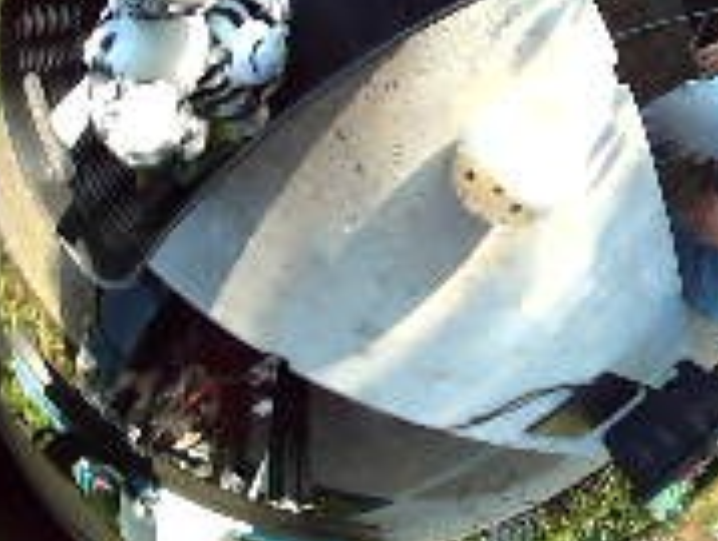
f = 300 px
Which object, the spot at pixel (687,190) or the spot at pixel (218,198), has more distance to the camera? -> The spot at pixel (687,190), I'd say.
How long would a straight line from the spot at pixel (639,226) to the spot at pixel (447,306) be? -> 34 centimetres or so.
Any idea how far the spot at pixel (715,70) is from the spot at pixel (547,298)? -> Roughly 55 centimetres.
